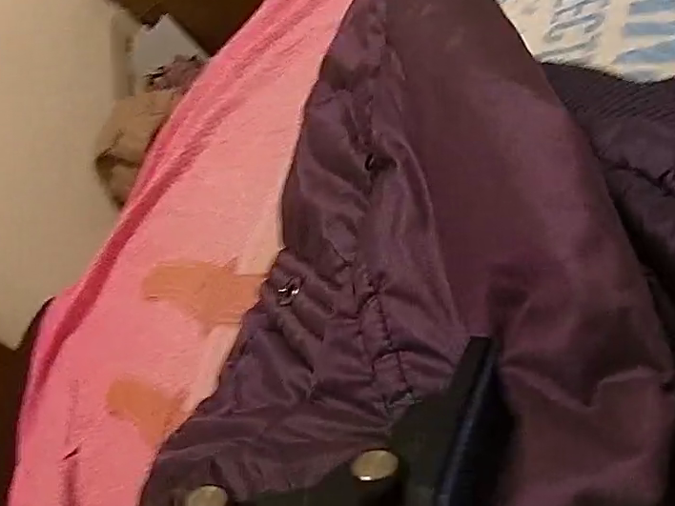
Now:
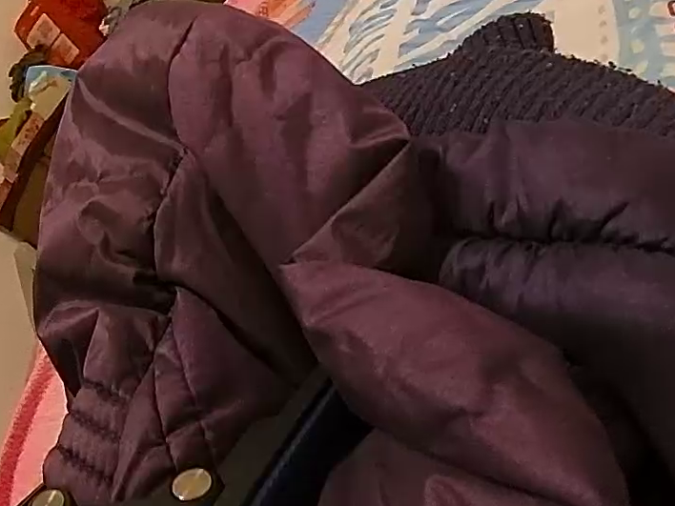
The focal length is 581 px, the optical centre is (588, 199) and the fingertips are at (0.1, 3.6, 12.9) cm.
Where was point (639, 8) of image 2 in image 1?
out of view
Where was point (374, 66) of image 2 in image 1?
[600, 18]
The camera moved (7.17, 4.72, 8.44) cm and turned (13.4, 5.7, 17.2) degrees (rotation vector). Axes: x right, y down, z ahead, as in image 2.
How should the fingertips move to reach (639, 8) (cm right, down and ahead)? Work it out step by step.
In image 1: out of view, so can't triangulate
Depth by eye ≈ 21.2 cm
Right of the camera ≈ 1.9 cm
Down from the camera ≈ -7.3 cm
Offset = (right, down, depth) − fingertips = (1.9, -7.3, 21.2) − (0.1, 3.6, 12.9) = (1.8, -10.9, 8.3) cm
Between the fingers? no
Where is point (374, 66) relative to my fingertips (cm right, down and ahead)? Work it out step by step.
In image 1: (600, 18)
Lens distortion: too large to triangulate
Depth by eye ≈ 31.0 cm
Right of the camera ≈ -12.3 cm
Down from the camera ≈ -7.6 cm
Offset = (right, down, depth) − fingertips = (-12.3, -7.6, 31.0) − (0.1, 3.6, 12.9) = (-12.4, -11.2, 18.1) cm
Between the fingers? no
